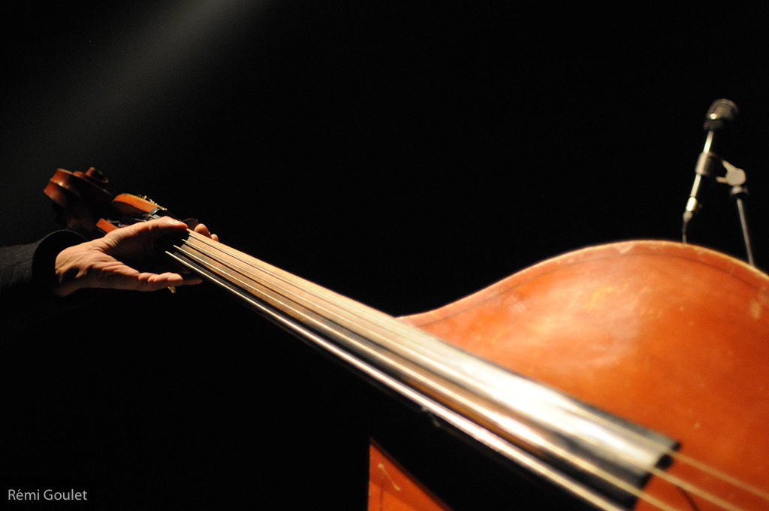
Q: how big is the microphone near (x=710, y=153) lengthwise
[centimetres]
A: 21.3
Q: i need the depth for the microphone near (x=710, y=153)
[centimetres]
A: 54.0
